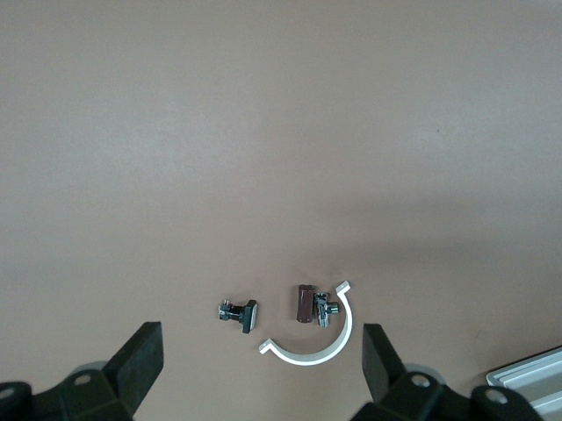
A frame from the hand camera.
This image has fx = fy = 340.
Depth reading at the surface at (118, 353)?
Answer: That's 12.2 centimetres.
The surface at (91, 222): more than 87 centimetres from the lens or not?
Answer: No
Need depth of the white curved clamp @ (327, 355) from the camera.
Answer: Roughly 60.7 centimetres from the viewpoint.
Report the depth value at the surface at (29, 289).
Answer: Its depth is about 59.8 centimetres.
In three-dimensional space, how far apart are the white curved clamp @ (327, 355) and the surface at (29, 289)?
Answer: It comes to 54.2 centimetres.
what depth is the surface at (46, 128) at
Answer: About 56.3 centimetres from the camera.
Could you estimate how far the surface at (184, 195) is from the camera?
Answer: 58.3 centimetres.
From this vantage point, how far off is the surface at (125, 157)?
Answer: Roughly 57.2 centimetres from the viewpoint.
